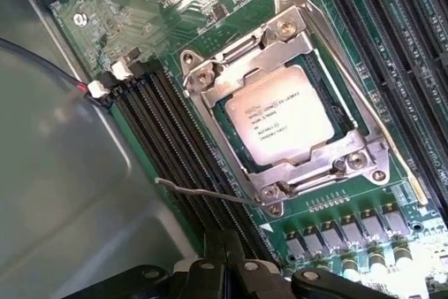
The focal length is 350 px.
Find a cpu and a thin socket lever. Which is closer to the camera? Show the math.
Cpu: pixel (284, 116), depth ≈ 16.6 cm
Thin socket lever: pixel (200, 193), depth ≈ 20.6 cm
Compare the depths: 16.6 < 20.6
Answer: cpu
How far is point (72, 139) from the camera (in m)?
0.188
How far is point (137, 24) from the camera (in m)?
0.189
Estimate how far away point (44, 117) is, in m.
0.179
